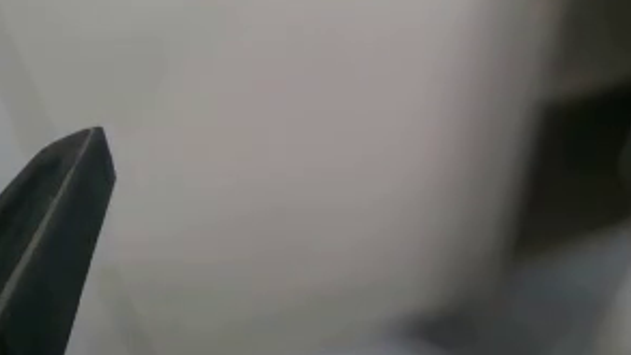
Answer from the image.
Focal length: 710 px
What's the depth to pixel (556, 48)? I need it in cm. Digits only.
56.9
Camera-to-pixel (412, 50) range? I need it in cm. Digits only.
51.4
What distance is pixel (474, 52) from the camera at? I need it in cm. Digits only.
53.5
